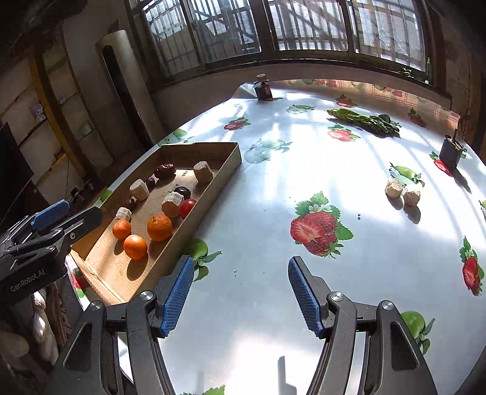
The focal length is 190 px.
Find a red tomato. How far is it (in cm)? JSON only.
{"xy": [184, 204], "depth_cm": 23.7}
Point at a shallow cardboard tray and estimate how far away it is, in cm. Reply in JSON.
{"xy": [115, 276], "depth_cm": 20.7}
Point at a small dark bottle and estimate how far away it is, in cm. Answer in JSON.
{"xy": [262, 85], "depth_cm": 55.3}
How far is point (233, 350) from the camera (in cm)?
13.2
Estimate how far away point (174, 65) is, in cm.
148.3
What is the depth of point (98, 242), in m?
0.26
